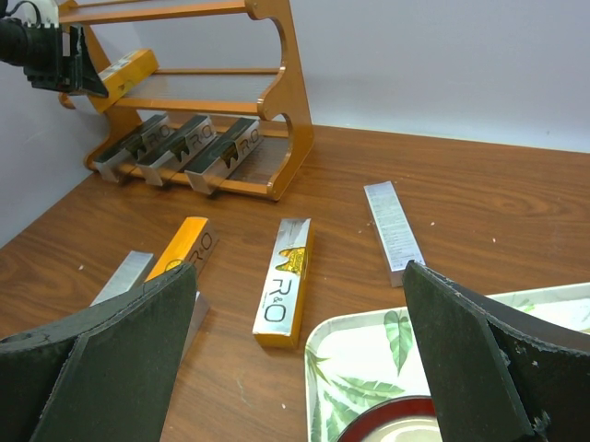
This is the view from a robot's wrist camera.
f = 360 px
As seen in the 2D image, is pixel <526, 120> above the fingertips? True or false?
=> True
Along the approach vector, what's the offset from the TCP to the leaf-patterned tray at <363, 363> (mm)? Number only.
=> 63
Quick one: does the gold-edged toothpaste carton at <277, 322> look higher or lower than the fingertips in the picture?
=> Lower
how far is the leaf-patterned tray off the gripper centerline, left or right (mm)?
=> right by 72
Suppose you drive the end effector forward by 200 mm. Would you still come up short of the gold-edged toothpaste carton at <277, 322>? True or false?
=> False
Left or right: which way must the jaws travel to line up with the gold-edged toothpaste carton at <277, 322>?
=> left
